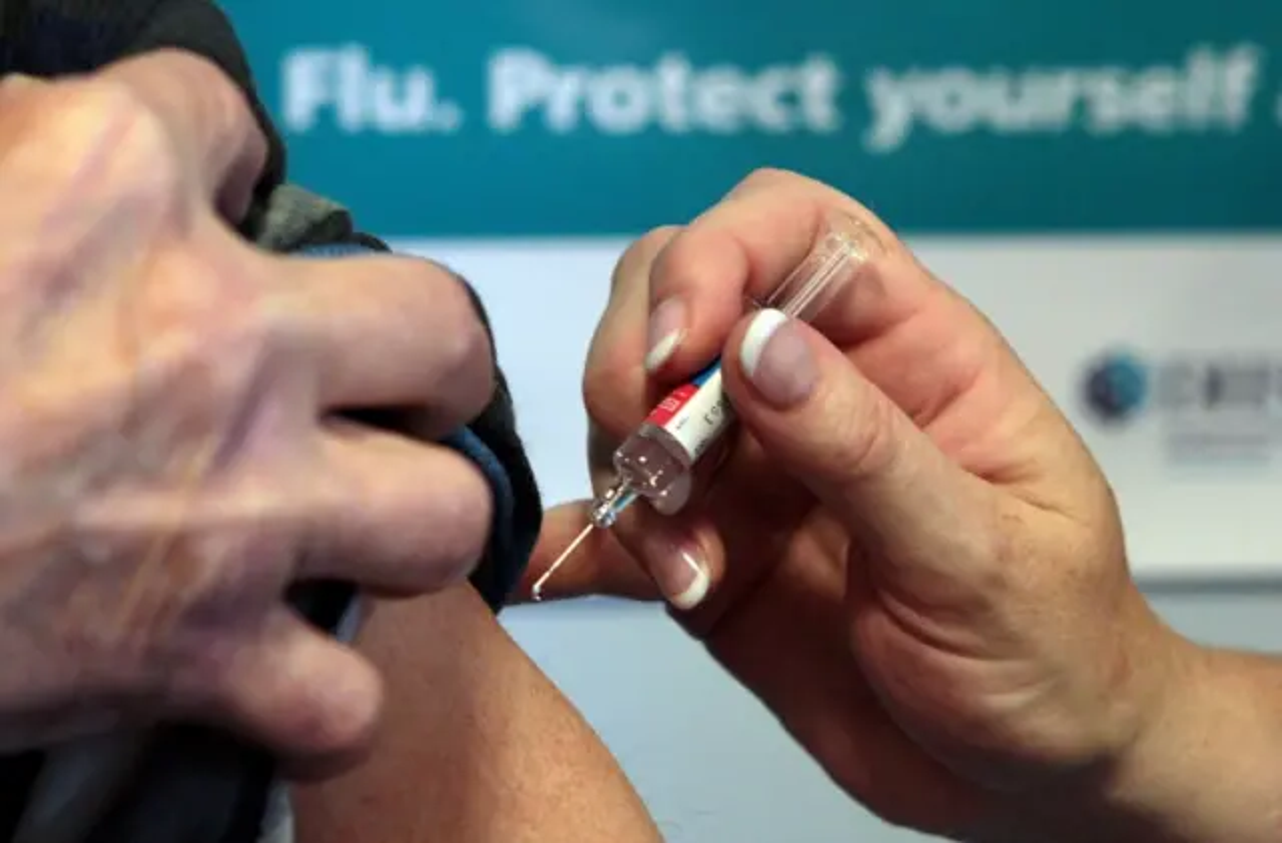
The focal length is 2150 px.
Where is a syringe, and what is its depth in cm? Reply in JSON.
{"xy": [706, 391], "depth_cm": 36.5}
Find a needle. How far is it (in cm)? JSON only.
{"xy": [559, 561], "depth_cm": 39.2}
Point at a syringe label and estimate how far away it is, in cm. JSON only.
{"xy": [696, 411], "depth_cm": 36.3}
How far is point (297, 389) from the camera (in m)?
0.26
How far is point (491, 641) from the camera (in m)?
0.34
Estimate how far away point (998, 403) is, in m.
0.41
